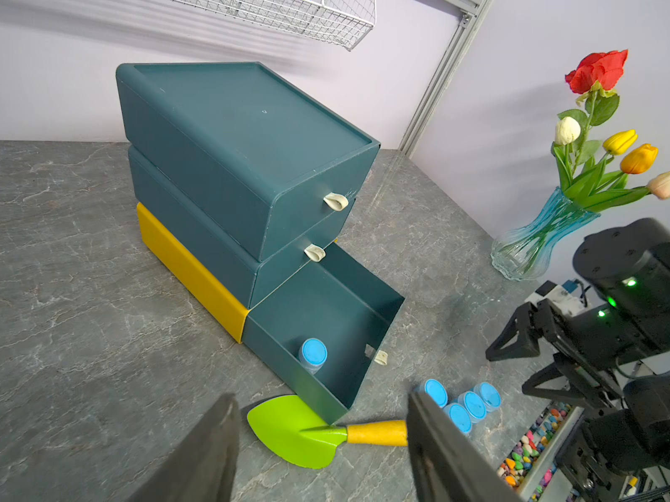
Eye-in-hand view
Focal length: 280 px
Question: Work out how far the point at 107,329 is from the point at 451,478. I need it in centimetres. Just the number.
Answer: 37.4

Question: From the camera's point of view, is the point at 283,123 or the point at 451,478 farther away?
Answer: point at 283,123

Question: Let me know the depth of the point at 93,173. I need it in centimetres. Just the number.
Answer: 43.6

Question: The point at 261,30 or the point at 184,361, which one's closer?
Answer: point at 184,361

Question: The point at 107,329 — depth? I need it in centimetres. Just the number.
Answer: 30.5

